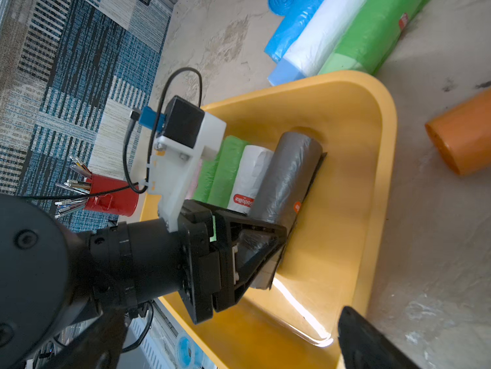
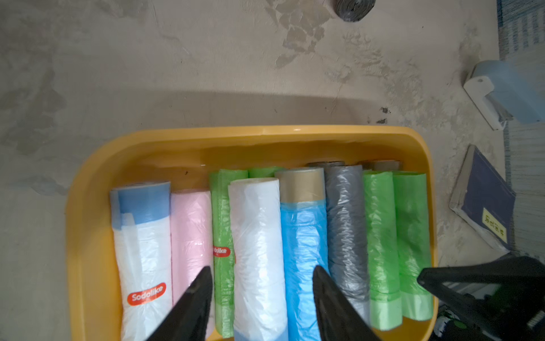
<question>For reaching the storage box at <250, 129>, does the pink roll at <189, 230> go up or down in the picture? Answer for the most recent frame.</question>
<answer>Up</answer>
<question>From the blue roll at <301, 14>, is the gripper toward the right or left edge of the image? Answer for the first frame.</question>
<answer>Left</answer>
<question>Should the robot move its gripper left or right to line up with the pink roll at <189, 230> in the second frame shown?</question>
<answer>Left</answer>
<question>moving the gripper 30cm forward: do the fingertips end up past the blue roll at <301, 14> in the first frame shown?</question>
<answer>Yes</answer>
